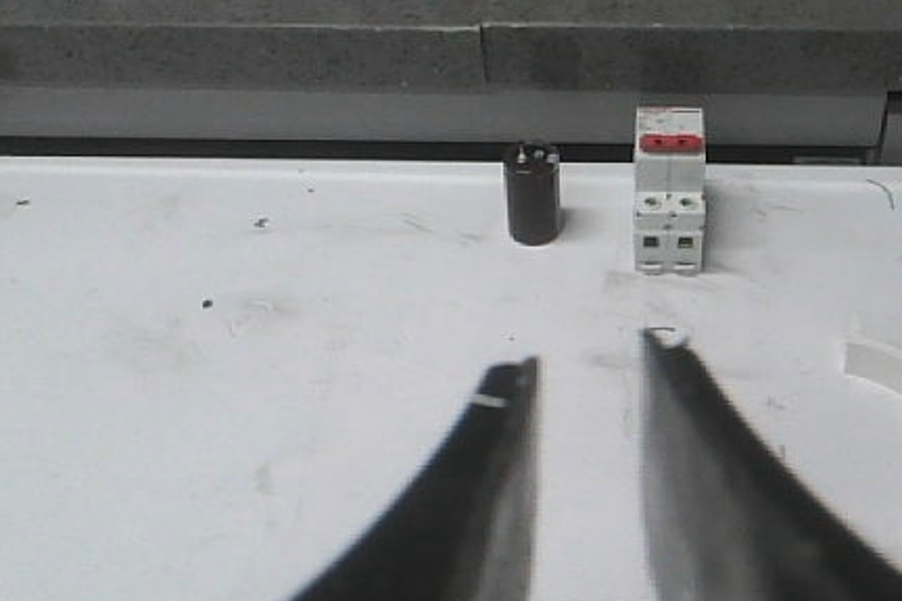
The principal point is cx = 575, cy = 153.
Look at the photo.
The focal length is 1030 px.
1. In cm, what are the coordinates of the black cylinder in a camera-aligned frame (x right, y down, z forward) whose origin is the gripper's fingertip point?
(-2.7, -2.8, 41.4)
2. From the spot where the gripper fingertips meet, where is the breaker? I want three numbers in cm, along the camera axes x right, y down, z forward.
(4.3, -4.1, 39.3)
